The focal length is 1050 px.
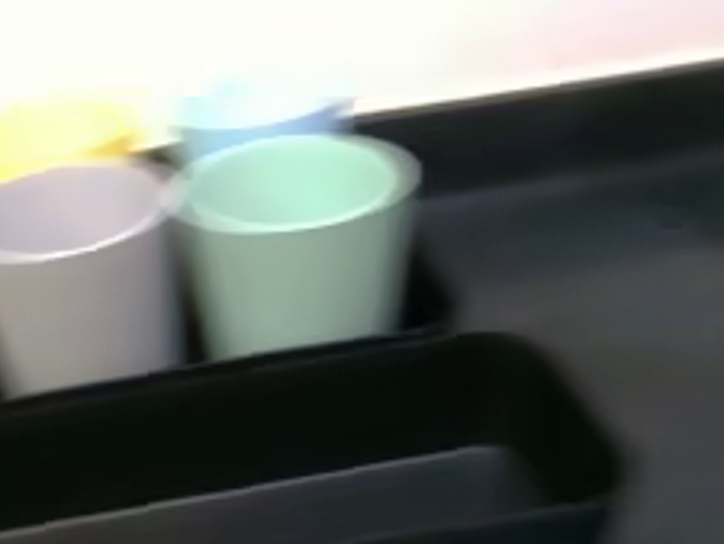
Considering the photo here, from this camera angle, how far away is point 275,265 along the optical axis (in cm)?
34.4

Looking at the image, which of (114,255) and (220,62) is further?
(220,62)

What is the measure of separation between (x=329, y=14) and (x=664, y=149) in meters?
0.195

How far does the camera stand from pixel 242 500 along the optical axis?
13.48 inches

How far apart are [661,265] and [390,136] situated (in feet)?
0.477

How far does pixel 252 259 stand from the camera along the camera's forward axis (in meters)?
0.344

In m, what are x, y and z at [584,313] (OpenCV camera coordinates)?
(0.090, 0.018, 0.447)

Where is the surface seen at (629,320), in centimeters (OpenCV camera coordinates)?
(10.7, 2.1, 44.3)

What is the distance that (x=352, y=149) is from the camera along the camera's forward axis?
395 mm

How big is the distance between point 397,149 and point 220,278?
21.0 centimetres

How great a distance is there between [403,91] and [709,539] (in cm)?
29.4

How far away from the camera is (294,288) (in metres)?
0.349

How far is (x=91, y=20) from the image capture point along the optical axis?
49.0 centimetres

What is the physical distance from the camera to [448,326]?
0.374 metres

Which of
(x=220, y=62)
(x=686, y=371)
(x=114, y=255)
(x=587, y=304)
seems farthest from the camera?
(x=220, y=62)

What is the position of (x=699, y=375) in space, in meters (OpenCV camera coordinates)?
(0.124, 0.039, 0.404)

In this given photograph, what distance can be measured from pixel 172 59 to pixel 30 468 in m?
0.249

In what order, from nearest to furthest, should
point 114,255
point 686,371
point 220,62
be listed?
point 114,255 < point 686,371 < point 220,62

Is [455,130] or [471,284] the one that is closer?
[471,284]

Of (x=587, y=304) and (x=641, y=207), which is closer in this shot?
(x=587, y=304)

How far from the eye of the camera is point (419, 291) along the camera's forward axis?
39.8 cm

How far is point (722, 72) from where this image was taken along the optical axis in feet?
1.884

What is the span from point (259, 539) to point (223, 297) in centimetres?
8.3
